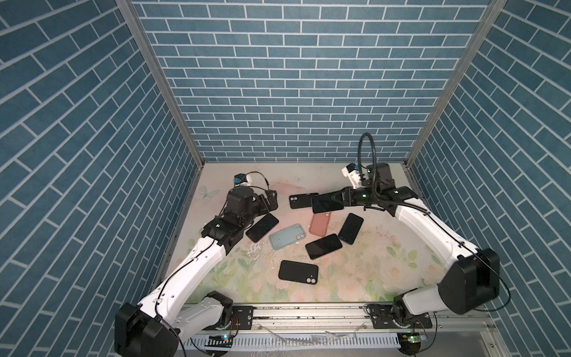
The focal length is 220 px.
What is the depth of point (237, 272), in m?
0.851
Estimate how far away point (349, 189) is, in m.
0.711
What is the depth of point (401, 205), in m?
0.549
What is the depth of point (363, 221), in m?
0.990
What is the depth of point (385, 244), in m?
0.941
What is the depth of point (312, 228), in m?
0.976
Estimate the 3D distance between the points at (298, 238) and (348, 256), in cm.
21.8
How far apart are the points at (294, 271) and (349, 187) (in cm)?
40.4
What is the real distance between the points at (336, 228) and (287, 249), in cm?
23.7
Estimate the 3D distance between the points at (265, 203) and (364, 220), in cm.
52.4
